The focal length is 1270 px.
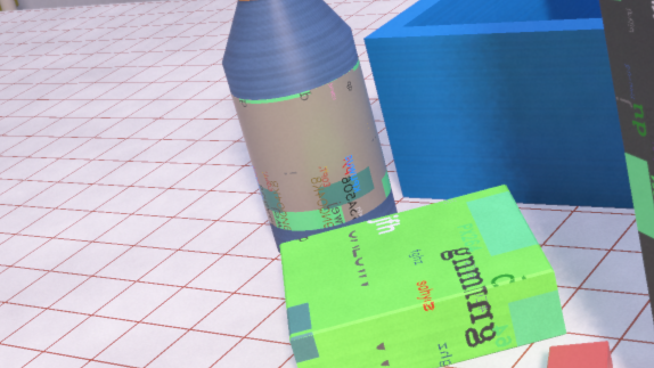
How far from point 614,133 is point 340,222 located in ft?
0.38

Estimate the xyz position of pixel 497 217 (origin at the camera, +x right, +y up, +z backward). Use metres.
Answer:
(0.062, -0.012, -0.460)

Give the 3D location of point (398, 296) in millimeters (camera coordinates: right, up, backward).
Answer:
(24, -38, -424)

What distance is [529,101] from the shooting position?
501 mm

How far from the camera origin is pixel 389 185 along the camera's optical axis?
0.53m

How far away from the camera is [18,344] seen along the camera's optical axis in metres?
0.52

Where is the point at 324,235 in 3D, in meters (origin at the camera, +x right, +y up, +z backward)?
(-0.001, -0.020, -0.484)

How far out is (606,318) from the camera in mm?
428

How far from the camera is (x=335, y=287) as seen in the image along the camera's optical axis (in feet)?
1.45

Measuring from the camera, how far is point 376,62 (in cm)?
53.5

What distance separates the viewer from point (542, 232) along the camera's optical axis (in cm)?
49.7

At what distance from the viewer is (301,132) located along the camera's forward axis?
1.640 ft

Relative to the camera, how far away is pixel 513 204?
467mm

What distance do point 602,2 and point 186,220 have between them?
32.6 centimetres
